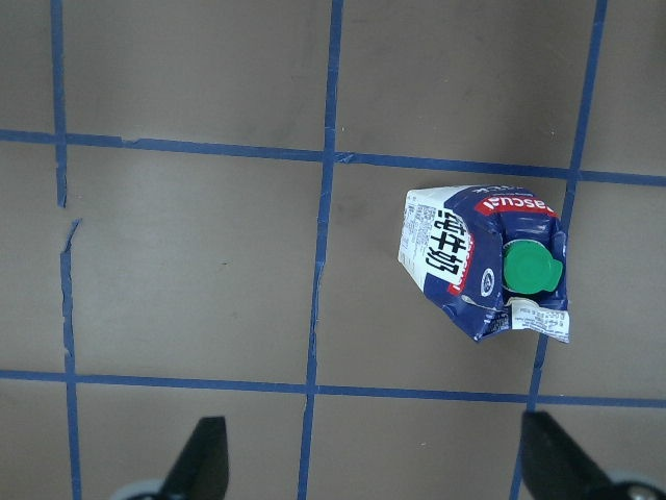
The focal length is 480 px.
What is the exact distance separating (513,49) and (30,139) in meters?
0.444

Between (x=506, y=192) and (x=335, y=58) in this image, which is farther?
(x=335, y=58)

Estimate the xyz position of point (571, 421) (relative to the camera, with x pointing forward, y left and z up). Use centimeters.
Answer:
(52.4, -25.7, -18.6)

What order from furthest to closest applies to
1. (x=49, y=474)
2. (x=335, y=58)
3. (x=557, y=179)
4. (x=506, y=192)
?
1. (x=49, y=474)
2. (x=557, y=179)
3. (x=335, y=58)
4. (x=506, y=192)

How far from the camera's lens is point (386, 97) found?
441 millimetres

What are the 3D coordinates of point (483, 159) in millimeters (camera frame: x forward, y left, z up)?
(458, -140, 85)

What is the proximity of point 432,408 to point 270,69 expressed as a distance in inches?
14.82

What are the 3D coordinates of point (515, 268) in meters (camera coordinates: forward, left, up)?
(0.284, -0.106, -0.011)

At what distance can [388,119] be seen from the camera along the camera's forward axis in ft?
1.463

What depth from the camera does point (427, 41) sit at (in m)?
0.432

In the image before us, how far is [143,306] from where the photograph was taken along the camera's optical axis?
47.6 cm

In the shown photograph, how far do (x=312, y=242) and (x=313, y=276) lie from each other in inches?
1.36

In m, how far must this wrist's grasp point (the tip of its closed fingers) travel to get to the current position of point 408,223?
0.298

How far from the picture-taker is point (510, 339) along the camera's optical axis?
0.500 metres

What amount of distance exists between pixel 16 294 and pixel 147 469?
225 mm

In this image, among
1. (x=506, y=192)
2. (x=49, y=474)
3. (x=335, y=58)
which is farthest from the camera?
(x=49, y=474)

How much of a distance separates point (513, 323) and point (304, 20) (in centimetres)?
31.1

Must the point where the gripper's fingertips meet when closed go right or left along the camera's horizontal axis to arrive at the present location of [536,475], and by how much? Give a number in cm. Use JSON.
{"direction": "right", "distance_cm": 4.4}

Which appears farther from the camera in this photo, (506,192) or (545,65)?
(545,65)

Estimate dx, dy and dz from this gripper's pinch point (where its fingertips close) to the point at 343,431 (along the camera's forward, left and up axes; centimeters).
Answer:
(35.6, 0.2, -13.6)

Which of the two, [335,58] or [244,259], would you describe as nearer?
[335,58]

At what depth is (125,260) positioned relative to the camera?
465mm

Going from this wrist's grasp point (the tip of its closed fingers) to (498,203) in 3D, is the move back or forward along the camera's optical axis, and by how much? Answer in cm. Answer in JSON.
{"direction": "forward", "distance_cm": 14.1}

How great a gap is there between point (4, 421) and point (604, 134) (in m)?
0.663

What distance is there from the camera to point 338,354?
0.496m

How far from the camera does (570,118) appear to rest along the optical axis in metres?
0.453

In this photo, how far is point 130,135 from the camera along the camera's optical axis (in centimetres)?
43.9
